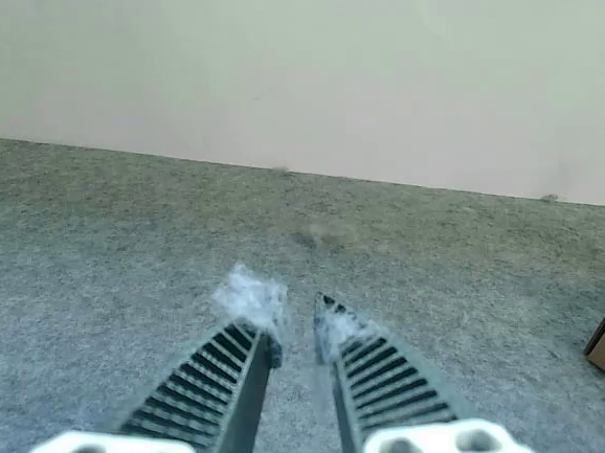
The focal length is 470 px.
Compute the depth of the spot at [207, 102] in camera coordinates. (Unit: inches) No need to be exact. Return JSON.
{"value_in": 17}

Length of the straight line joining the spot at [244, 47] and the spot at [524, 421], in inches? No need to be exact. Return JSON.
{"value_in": 13}

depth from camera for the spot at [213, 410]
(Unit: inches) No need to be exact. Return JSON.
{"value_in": 4}

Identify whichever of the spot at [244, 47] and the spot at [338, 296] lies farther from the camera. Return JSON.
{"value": "spot at [244, 47]"}

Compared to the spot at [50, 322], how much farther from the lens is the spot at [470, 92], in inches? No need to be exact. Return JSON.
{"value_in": 6}

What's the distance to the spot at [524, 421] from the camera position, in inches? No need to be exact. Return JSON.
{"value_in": 10}

